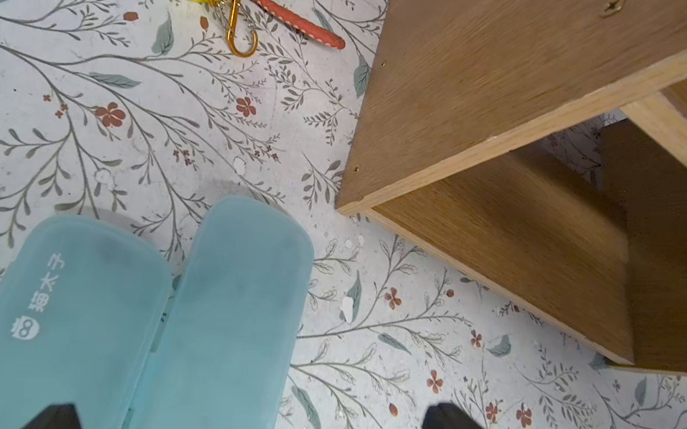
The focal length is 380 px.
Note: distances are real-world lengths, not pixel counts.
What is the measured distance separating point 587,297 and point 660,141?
0.25m

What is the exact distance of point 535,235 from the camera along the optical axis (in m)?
0.36

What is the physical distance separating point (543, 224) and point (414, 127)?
0.19 meters

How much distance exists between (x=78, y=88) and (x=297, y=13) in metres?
0.16

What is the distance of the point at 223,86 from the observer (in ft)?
0.81

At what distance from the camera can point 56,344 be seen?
0.489 feet

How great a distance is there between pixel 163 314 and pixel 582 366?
0.36 meters

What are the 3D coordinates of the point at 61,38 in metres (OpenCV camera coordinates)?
(-0.164, -0.097, 0.192)

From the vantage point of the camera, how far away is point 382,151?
0.840 feet

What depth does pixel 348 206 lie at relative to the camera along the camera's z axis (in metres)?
0.27

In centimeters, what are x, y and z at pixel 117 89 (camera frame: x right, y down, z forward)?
(-13.5, -7.0, 20.5)

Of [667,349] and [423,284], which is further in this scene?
[667,349]

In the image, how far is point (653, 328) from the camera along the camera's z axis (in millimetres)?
392

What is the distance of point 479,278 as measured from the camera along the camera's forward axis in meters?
0.31

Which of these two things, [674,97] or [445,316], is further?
[445,316]

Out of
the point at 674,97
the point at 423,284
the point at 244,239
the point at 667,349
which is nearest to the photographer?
the point at 674,97

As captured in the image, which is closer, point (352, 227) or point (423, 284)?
point (352, 227)

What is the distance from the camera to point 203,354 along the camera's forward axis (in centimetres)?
19.6

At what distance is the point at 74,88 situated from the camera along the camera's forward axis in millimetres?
191

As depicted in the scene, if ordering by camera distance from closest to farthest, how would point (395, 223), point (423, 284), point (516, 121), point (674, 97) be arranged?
point (674, 97) < point (516, 121) < point (395, 223) < point (423, 284)

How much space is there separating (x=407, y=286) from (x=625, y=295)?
0.765ft

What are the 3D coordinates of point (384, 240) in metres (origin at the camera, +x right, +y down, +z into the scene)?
(0.026, 0.018, 0.293)

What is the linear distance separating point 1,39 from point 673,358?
528 millimetres
